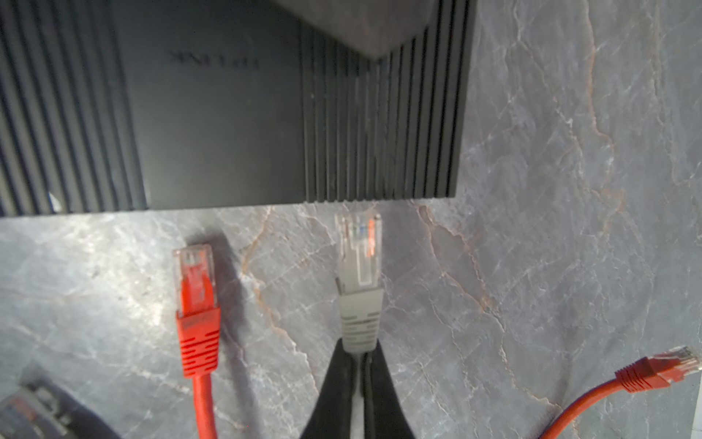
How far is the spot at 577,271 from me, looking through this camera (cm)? 15.2
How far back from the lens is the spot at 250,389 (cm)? 11.2
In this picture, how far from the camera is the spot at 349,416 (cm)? 6.0
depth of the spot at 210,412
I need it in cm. 9.4
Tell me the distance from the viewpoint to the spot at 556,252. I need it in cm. 14.3
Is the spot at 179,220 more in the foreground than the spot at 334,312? Yes
